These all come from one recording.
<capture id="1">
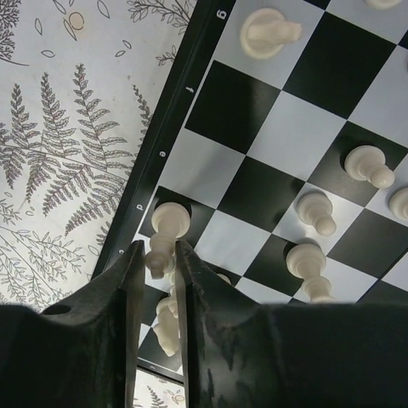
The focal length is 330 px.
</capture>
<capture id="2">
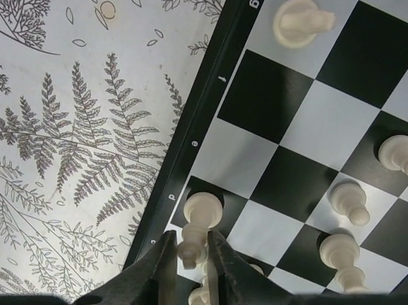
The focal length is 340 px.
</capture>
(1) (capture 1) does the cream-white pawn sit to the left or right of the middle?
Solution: Right.
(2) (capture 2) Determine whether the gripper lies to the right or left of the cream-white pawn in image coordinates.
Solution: Left.
